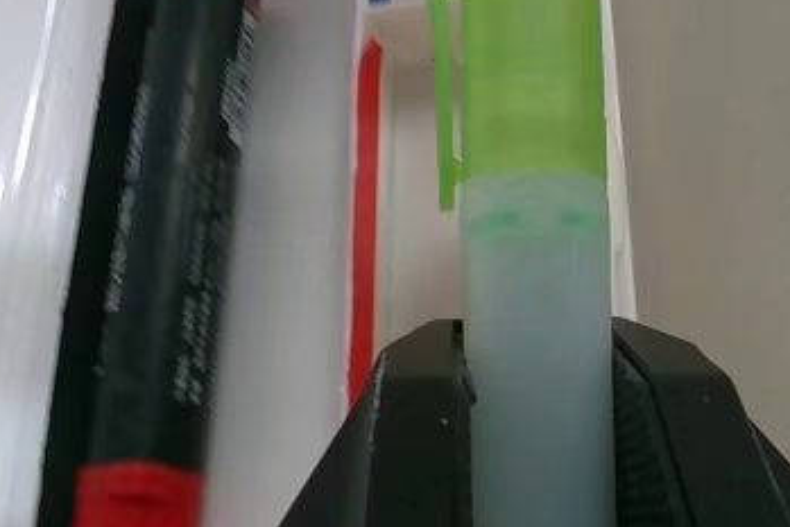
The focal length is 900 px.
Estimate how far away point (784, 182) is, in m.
0.137
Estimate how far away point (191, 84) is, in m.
0.142
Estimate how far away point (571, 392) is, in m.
0.086
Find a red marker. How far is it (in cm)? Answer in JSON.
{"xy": [141, 480], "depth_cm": 12.3}
